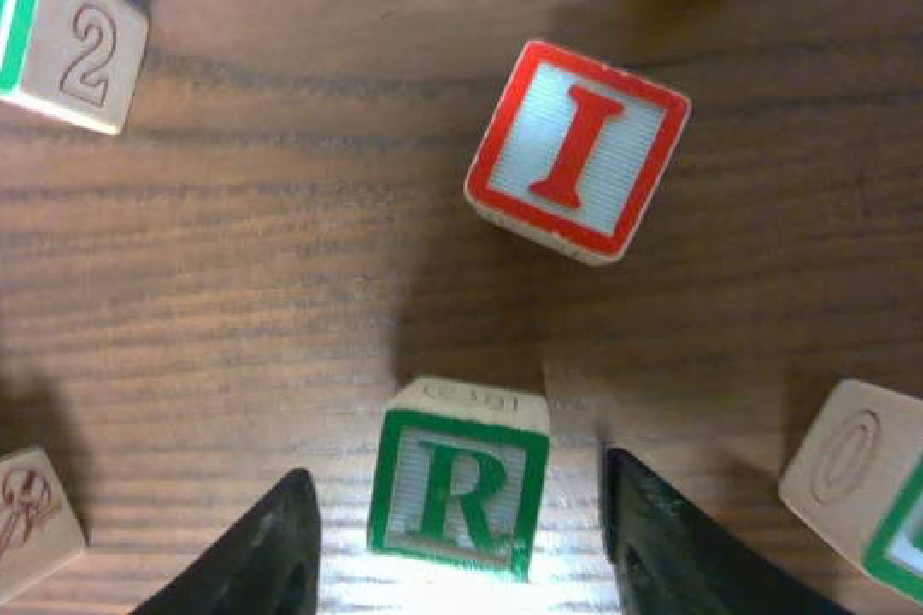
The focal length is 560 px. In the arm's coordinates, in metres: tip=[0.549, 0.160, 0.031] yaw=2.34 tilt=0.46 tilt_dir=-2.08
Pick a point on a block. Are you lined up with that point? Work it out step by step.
Block: at (887, 484)
Where the gripper would land: (445, 501)
Error right in the picture ≈ 0.073 m
Error up in the picture ≈ 0.005 m
Picture right, in the arm's axes = (cos(yaw), sin(yaw)) = (cos(2.34), sin(2.34)) = (-0.696, 0.718)
Picture up, in the arm's axes = (-sin(yaw), cos(yaw)) = (-0.718, -0.696)
Move = error right · picture right + error up · picture up = 0.073 · (-0.696, 0.718) + 0.005 · (-0.718, -0.696) = (-0.054, 0.049) m
Target = tip + move = (0.549, 0.160) + (-0.054, 0.049) = (0.495, 0.209) m
Distance to move = √((-0.054)² + 0.049²) = 0.073 m
Lined up (within 0.02 m)? 0.073 ≥ 0.02, so no
